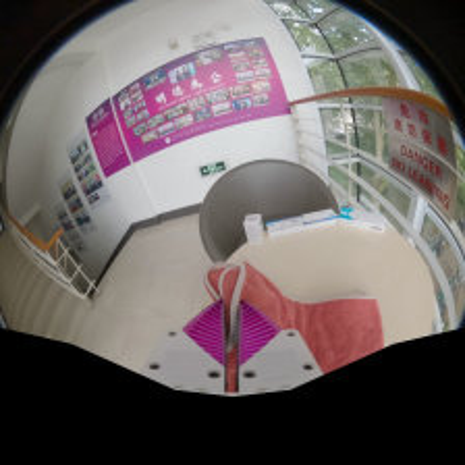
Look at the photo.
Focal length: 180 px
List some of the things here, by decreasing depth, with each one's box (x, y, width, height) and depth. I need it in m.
green exit sign: [199, 162, 27, 14], 2.262 m
purple wall poster: [85, 100, 46, 79], 2.110 m
purple wall poster: [112, 37, 179, 125], 1.605 m
gray chair: [199, 160, 139, 102], 1.089 m
white toothpaste box: [266, 216, 39, 23], 0.518 m
white toothpaste box: [303, 210, 35, 20], 0.503 m
small white box: [243, 214, 21, 31], 0.496 m
white toothpaste box: [338, 210, 48, 22], 0.418 m

